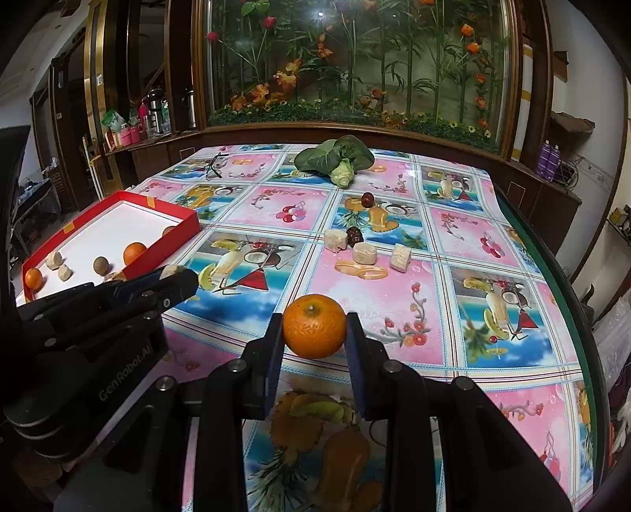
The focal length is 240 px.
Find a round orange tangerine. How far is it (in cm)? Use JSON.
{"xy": [314, 326], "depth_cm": 9.7}
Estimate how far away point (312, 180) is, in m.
0.416
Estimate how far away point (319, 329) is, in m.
0.096
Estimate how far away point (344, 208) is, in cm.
32.9
